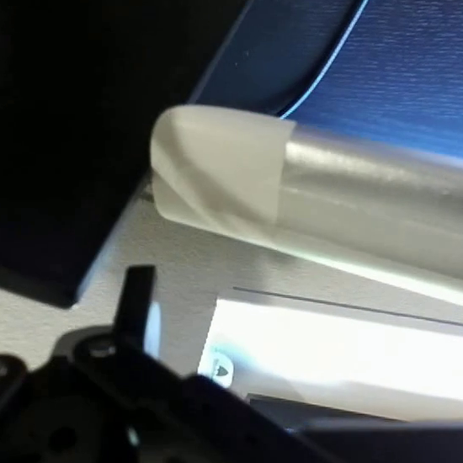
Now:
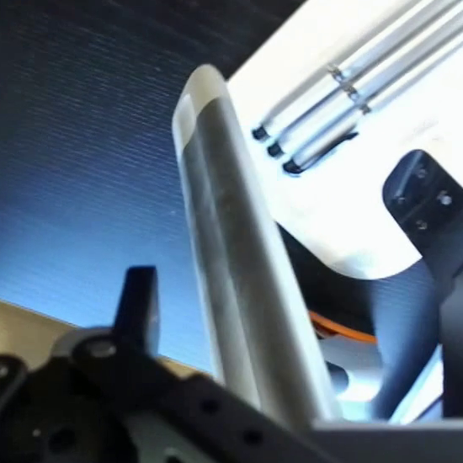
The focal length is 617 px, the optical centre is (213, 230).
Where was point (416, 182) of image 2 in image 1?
out of view
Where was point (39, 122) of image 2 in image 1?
[444, 46]
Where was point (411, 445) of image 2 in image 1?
on the gripper
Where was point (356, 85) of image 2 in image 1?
out of view
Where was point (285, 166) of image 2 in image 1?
out of view
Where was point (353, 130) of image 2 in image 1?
out of view
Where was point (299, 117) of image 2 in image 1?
out of view
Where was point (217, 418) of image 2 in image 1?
on the gripper
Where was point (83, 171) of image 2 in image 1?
out of view
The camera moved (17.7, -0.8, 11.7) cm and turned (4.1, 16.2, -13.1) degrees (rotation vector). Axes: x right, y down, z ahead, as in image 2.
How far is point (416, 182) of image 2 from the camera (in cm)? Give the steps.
Match in image 1: out of view, so can't triangulate
Depth by eye: about 36.0 cm
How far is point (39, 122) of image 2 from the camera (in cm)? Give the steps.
Match in image 1: (444, 46)
Lens distortion: small
Corrected for the turn = (444, 46) rotated by (-4.1, -16.2, 13.1) degrees = (286, 137)
Parallax in x = 286 - 39 = 247 px
Pixels from centre = 286 - 213 = 73 px
Depth = (focal length * move right - pixels from centre * move ahead) / parallax = (617 * 17.7 - 73 * 11.7) / 247 = (10920.9 - 854.1) / 247 = 10066.8 / 247 = 40.8 cm
